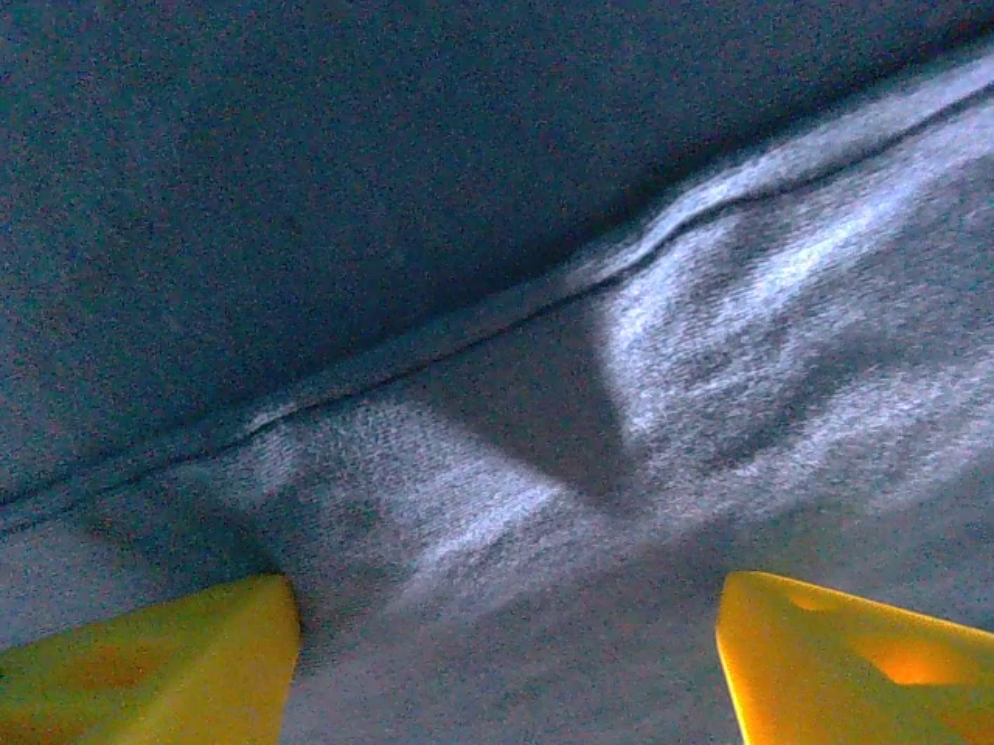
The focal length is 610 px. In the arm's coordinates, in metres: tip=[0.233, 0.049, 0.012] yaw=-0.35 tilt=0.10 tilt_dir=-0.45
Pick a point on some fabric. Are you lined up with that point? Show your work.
Fabric: pixel (508, 503)
Where the gripper would land: (508, 604)
Error right in the image ~ 0.000 m
Error up in the image ~ 0.020 m
Image right, in the arm's axes = (cos(yaw), sin(yaw)) = (cos(-0.35), sin(-0.35)) = (0.939, -0.343)
Image up, in the arm's axes = (-sin(yaw), cos(yaw)) = (0.343, 0.939)
Move = error right * image right + error up * image up = 0.000 * (0.939, -0.343) + 0.020 * (0.343, 0.939) = (0.007, 0.019) m
Target = tip + move = (0.233, 0.049) + (0.007, 0.019) = (0.240, 0.068) m
Length of the move = sqrt(0.007**2 + 0.019**2) = 0.02025 m
Lined up (within 0.02 m)? 0.02025 >= 0.02, so no
